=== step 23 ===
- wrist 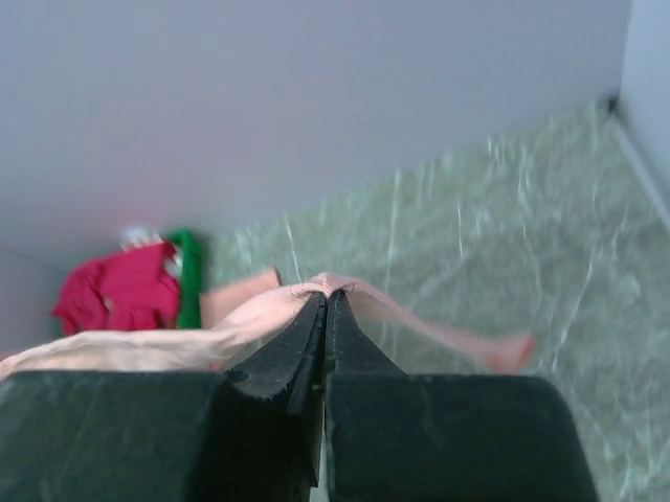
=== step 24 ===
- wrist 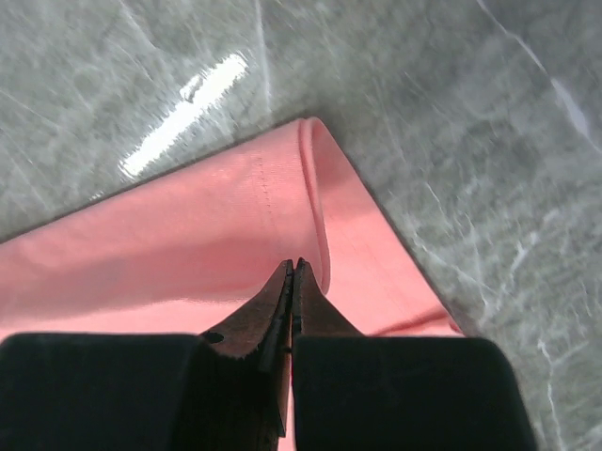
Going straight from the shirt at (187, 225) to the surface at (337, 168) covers 9.0 centimeters.
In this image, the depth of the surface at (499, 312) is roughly 22.6 centimeters.
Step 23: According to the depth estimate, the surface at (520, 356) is 54.3 centimeters from the camera.
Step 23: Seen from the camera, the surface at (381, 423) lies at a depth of 3.2 centimeters.
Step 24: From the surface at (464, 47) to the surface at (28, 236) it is 26.5 centimeters.
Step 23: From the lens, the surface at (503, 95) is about 61.5 centimeters away.
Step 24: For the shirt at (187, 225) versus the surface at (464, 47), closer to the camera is the surface at (464, 47).
